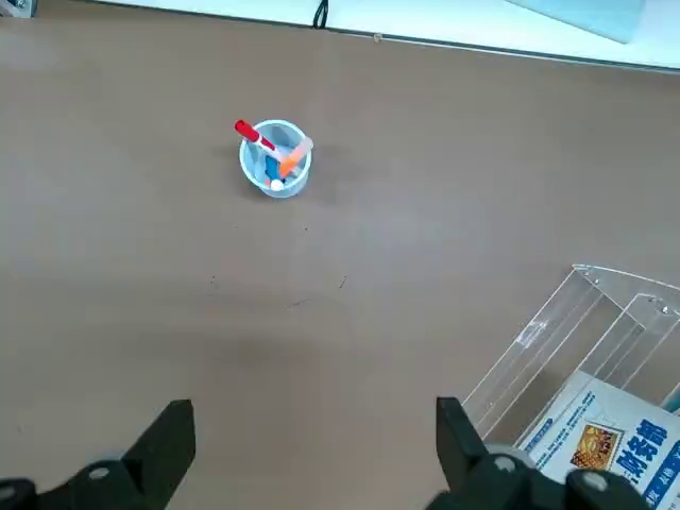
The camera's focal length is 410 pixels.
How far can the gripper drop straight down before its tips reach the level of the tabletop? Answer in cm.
46.6 cm.

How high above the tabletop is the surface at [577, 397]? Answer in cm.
10.9 cm.

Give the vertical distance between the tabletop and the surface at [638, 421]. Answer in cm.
18.7 cm.

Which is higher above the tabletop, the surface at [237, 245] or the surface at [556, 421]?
The surface at [556, 421].

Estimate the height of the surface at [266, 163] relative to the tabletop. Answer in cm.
6.2 cm.

